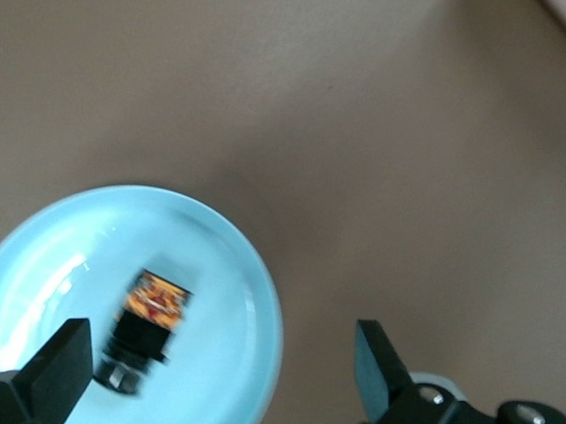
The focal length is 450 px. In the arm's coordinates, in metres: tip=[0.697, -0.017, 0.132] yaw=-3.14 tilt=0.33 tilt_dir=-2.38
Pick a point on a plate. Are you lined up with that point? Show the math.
Plate: pixel (70, 262)
Going straight down, the gripper lands at: (188, 300)
Gap right in the picture ≈ -0.072 m
Gap up in the picture ≈ 0.026 m
Picture right, in the arm's axes = (cos(yaw), sin(yaw)) = (cos(-3.14), sin(-3.14)) = (-1.000, -0.002)
Picture up, in the arm's axes = (-sin(yaw), cos(yaw)) = (0.002, -1.000)
Move = gap right * picture right + gap up * picture up = -0.072 * (-1.000, -0.002) + 0.026 * (0.002, -1.000) = (0.072, -0.026) m
New position = tip + move = (0.697, -0.017) + (0.072, -0.026) = (0.769, -0.043) m
Distance to move = sqrt(0.072^2 + (-0.026)^2) = 0.077 m
Lined up (within 0.02 m)? 0.077 >= 0.02, so no
